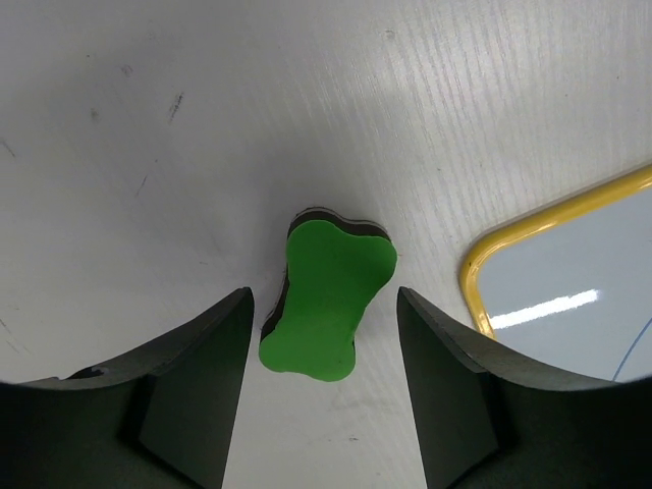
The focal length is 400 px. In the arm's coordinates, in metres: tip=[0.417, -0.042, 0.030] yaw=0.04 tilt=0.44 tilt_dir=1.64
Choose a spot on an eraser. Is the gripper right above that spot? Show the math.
Eraser: at (326, 301)
Going straight down, the gripper lands at: (324, 292)
Offset right in the picture ≈ 0.002 m
Offset up in the picture ≈ -0.004 m
Picture right, in the arm's axes = (cos(yaw), sin(yaw)) = (cos(0.04), sin(0.04)) = (0.999, 0.040)
Picture up, in the arm's axes = (-sin(yaw), cos(yaw)) = (-0.040, 0.999)
Move = offset right × picture right + offset up × picture up = 0.002 × (0.999, 0.040) + (-0.004) × (-0.040, 0.999) = (0.002, -0.004) m
Goal = tip + move = (0.417, -0.042) + (0.002, -0.004) = (0.419, -0.046) m
Length of the move = √(0.002² + (-0.004)²) = 0.004 m
Lined up (within 0.02 m)? 0.004 < 0.02, so yes
